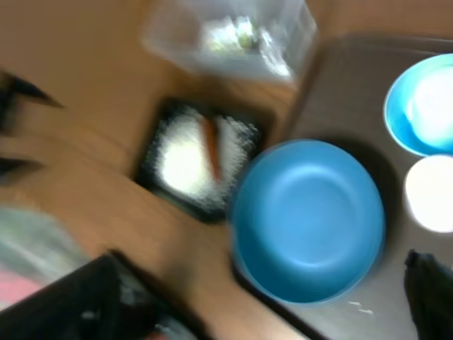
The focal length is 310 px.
The camera sees the white cup at a depth of 10.7 in.
The camera sees the dark blue plate at a depth of 16.3 in.
The span of the dark blue plate from edge to edge is 7.8 in.
The Euclidean distance from the white cup seen at (441, 192) to the dark blue plate seen at (307, 222) measures 7.1 in.
